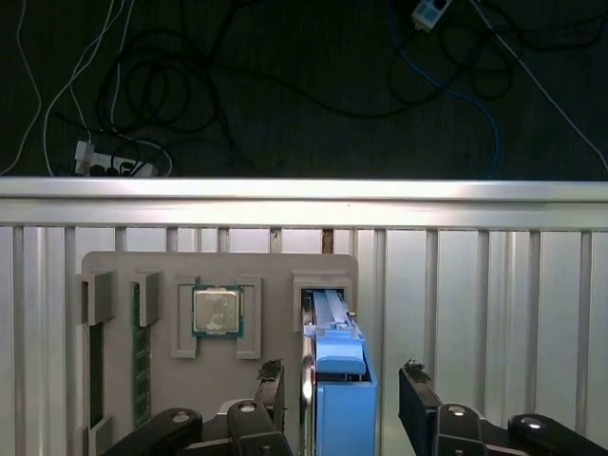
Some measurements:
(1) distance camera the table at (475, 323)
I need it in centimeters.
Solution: Roughly 28.7 cm from the viewpoint.
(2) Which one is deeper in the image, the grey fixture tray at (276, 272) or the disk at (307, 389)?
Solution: The grey fixture tray, I'd say.
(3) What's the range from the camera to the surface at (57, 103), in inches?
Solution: That's 43.8 in.
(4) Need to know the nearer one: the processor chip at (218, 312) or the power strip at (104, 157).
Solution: The processor chip is in front.
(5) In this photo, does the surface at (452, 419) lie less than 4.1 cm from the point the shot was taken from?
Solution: No.
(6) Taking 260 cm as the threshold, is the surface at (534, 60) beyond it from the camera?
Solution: No.
